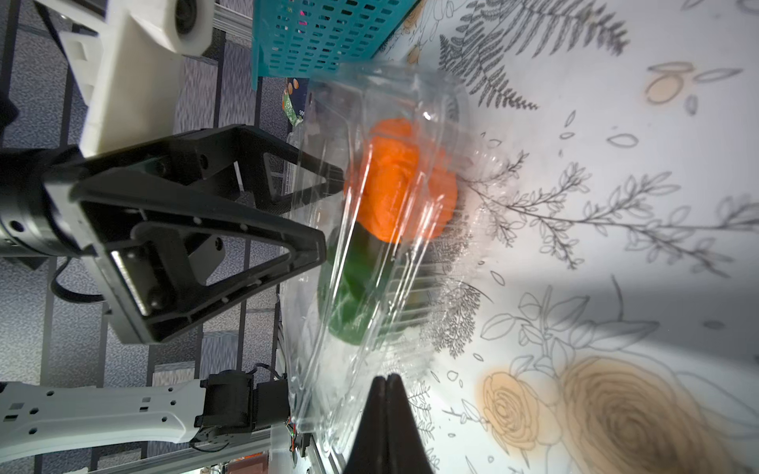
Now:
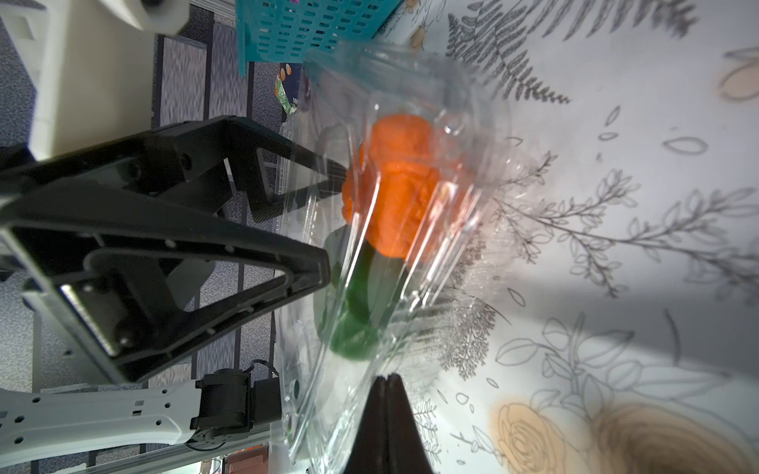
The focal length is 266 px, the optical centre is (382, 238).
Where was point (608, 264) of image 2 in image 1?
[568, 242]
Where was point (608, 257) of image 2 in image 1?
[569, 236]
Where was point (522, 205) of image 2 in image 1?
[501, 197]
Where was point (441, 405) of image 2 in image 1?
[434, 384]
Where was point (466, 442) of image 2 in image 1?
[456, 415]
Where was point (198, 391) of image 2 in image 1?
[203, 390]
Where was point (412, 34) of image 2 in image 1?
[409, 52]
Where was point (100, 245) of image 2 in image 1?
[143, 219]
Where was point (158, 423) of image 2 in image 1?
[163, 420]
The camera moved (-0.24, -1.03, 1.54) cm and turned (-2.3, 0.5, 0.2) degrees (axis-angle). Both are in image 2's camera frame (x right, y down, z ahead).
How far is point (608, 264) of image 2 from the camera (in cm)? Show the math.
In image 1: (568, 242)
Lens distortion: small
With the camera's turn undone = (568, 242) rotated by (2.3, -0.5, -0.2) degrees = (565, 231)
Parallax in x = 565 - 608 = -43 px
Pixels from centre = 565 - 382 = 183 px
Depth = (focal length · move right - pixels from centre · move ahead) / parallax = (266 · (-0.24) - 183 · 1.54) / (-43) = (-63.84 - 281.82) / (-43) = -345.66 / (-43) = 8.0 cm
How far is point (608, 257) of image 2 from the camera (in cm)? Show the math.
In image 1: (569, 236)
Lens distortion: small
With the camera's turn undone = (569, 236) rotated by (2.3, -0.5, -0.2) degrees = (566, 225)
Parallax in x = 566 - 608 = -42 px
Pixels from centre = 566 - 382 = 184 px
Depth = (focal length · move right - pixels from centre · move ahead) / parallax = (266 · (-0.24) - 184 · 1.54) / (-42) = (-63.84 - 283.36) / (-42) = -347.2 / (-42) = 8.3 cm
